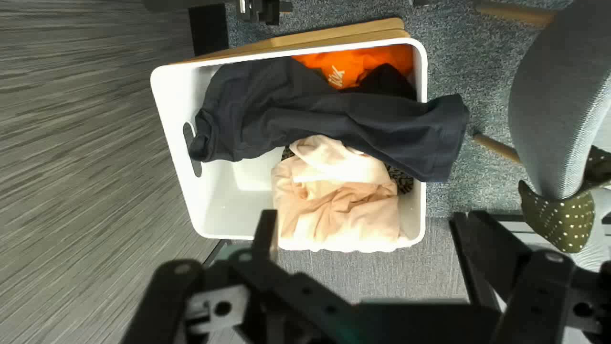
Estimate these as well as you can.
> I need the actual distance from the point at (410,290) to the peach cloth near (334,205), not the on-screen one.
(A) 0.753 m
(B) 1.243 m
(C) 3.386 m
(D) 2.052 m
(B) 1.243 m
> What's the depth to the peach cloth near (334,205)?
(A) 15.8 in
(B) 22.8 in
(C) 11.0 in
(B) 22.8 in
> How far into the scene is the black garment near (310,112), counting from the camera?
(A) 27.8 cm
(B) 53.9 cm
(B) 53.9 cm
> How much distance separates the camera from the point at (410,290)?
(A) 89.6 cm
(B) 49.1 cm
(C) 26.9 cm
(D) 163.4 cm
(D) 163.4 cm
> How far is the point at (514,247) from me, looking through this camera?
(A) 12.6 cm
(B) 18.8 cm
(A) 12.6 cm
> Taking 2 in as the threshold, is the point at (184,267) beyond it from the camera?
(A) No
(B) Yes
(B) Yes
